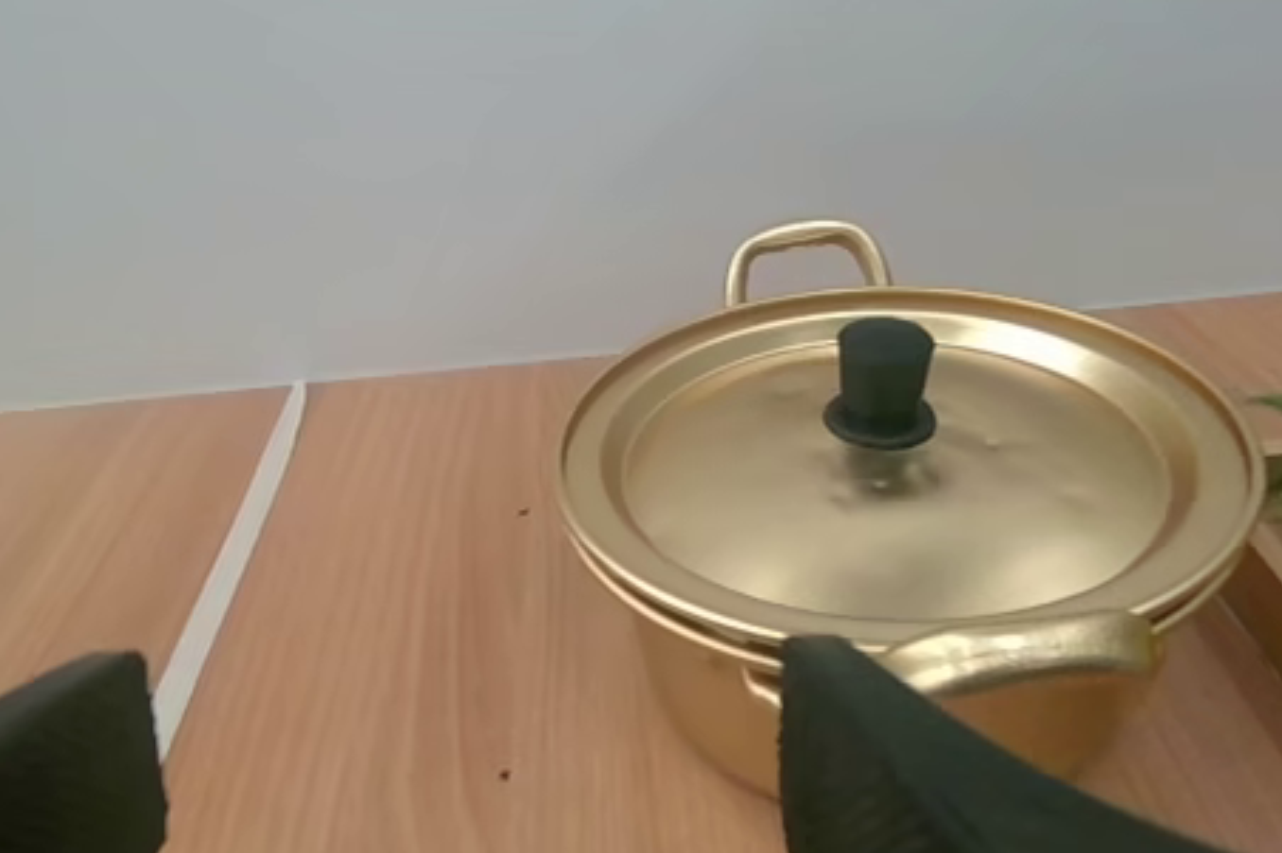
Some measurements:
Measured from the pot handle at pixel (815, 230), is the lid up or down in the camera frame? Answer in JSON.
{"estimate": "down"}
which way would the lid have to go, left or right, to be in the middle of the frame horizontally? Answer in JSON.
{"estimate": "left"}
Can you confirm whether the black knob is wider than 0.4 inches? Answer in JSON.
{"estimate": true}
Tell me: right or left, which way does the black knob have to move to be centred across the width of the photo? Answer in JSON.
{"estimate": "left"}
